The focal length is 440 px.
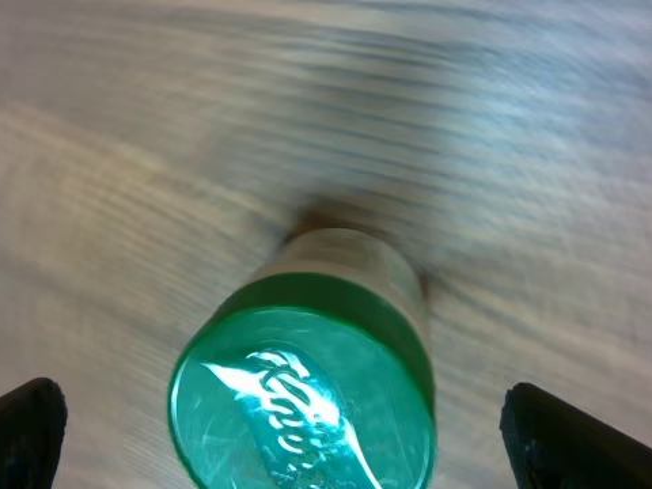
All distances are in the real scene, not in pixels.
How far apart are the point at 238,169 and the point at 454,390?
126 millimetres

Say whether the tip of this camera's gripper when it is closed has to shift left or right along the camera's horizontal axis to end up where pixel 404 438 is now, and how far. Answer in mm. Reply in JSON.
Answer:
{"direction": "right", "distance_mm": 25}

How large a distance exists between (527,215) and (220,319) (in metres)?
0.117

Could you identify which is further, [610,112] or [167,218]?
[167,218]

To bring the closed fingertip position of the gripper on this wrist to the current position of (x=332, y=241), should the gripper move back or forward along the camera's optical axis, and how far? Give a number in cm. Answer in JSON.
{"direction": "forward", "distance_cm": 6.8}

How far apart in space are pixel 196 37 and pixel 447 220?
119mm

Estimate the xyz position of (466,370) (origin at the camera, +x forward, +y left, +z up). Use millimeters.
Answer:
(181, -56, -51)

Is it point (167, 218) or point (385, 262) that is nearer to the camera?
point (385, 262)

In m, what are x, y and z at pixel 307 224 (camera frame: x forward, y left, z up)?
(0.177, 0.008, 0.008)

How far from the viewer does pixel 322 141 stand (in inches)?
6.64

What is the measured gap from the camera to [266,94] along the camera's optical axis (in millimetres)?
168

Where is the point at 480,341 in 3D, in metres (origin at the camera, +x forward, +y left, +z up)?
(0.178, -0.060, -0.038)

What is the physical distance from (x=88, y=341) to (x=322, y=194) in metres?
0.139

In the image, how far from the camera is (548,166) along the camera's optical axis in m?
0.158

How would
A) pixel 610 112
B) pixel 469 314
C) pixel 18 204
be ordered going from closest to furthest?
pixel 610 112 < pixel 469 314 < pixel 18 204

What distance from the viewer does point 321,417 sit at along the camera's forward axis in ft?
0.333

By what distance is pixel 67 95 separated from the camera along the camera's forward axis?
0.181m

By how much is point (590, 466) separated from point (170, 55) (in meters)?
0.180

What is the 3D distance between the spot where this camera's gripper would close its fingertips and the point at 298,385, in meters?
0.007

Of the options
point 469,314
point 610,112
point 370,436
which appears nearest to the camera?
point 370,436

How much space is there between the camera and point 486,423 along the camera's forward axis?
0.185m

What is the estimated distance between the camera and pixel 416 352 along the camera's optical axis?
0.114m

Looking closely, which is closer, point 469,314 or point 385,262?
point 385,262

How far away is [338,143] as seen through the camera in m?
0.168

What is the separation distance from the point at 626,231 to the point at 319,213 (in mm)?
108

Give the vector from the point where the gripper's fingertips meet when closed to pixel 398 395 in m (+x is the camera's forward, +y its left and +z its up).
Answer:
(0.007, -0.024, 0.000)

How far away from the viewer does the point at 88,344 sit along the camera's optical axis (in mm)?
211
